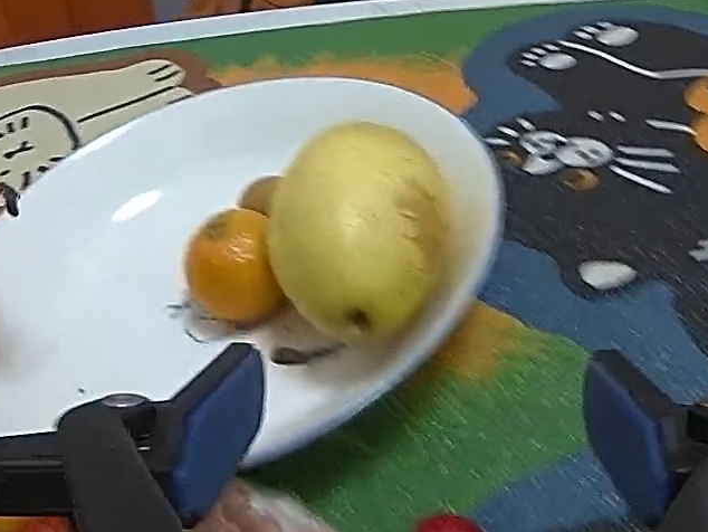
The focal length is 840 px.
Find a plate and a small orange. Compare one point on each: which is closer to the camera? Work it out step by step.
Plate: pixel (70, 294), depth: about 30.8 cm
Small orange: pixel (231, 279), depth: about 27.8 cm
Depths: 27.8 < 30.8
Closer to the camera: small orange
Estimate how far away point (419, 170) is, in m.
0.260
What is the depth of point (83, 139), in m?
0.446
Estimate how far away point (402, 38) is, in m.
0.470
